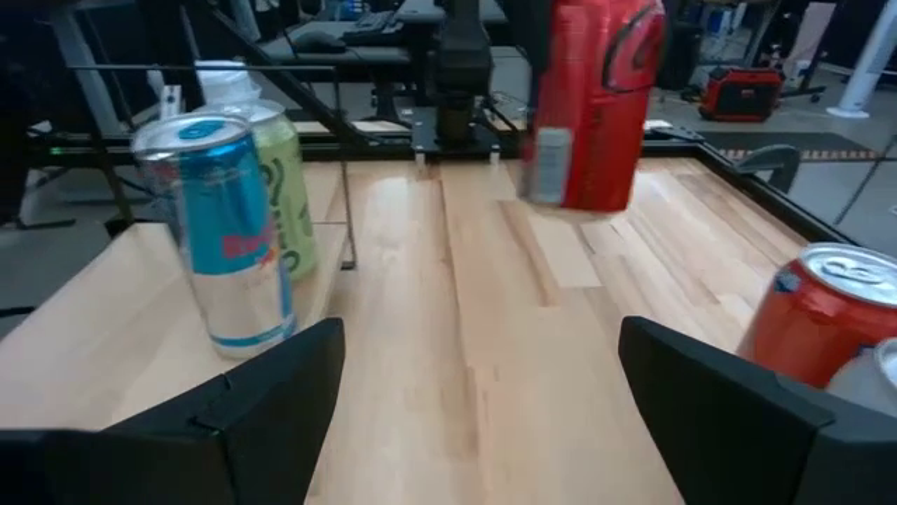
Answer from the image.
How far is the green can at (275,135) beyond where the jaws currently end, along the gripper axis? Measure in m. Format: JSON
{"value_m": 0.189}
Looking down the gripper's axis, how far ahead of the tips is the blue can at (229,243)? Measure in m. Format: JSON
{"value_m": 0.120}
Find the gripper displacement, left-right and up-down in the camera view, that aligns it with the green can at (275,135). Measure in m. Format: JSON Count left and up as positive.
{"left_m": 0.115, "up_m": 0.027}
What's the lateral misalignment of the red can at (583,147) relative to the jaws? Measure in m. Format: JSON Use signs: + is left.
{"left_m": -0.062}
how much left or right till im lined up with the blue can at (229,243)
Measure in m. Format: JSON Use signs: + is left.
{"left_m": 0.119}
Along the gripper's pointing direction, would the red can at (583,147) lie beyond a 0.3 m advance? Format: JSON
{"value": false}
